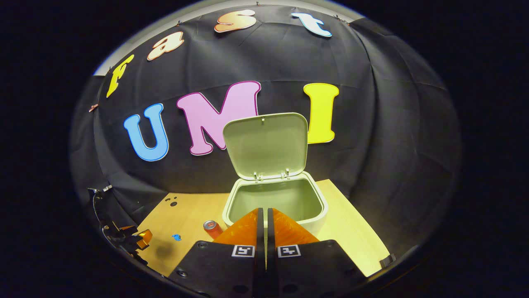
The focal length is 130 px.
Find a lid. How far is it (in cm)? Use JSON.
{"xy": [265, 138], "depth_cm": 31.9}
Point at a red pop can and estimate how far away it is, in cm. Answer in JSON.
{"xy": [212, 228], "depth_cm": 37.1}
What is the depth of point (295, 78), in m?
0.428
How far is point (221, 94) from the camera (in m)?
0.443
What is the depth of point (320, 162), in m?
0.626
